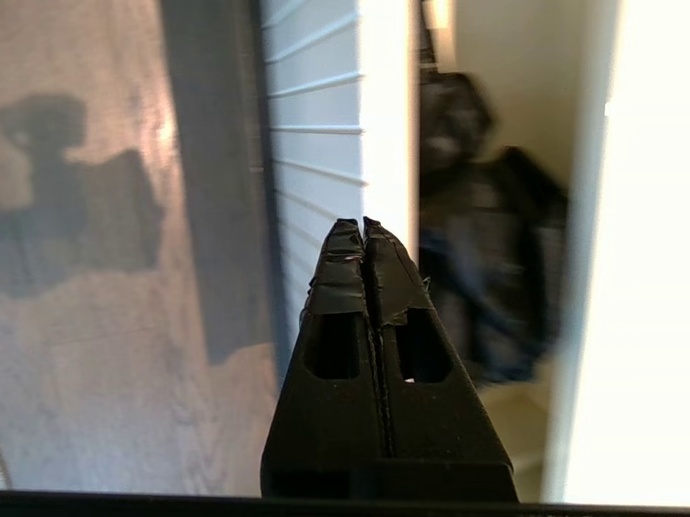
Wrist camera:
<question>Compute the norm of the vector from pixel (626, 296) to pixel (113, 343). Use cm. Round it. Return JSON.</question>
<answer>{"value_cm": 55}</answer>
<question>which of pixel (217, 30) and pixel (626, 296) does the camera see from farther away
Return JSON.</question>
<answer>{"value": "pixel (217, 30)"}</answer>
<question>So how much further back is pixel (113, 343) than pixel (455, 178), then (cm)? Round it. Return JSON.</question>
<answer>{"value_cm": 30}</answer>
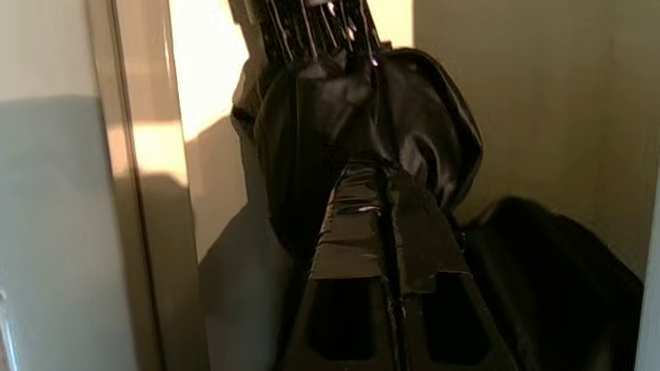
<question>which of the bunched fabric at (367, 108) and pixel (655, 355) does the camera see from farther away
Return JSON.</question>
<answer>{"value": "bunched fabric at (367, 108)"}</answer>
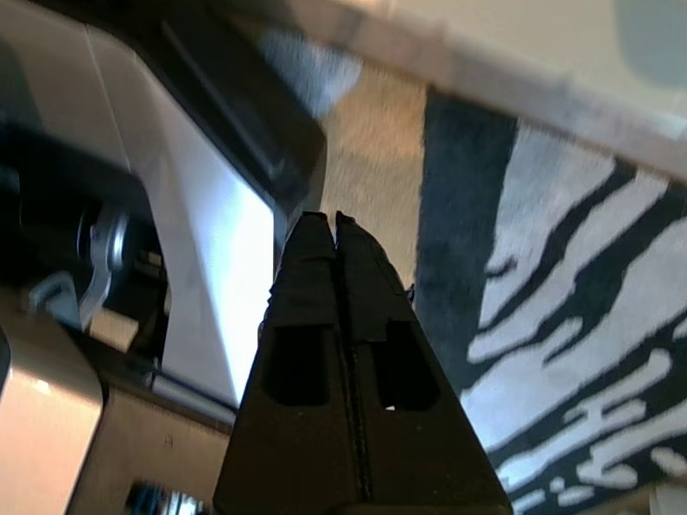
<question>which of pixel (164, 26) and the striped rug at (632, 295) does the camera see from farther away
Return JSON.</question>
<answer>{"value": "striped rug at (632, 295)"}</answer>
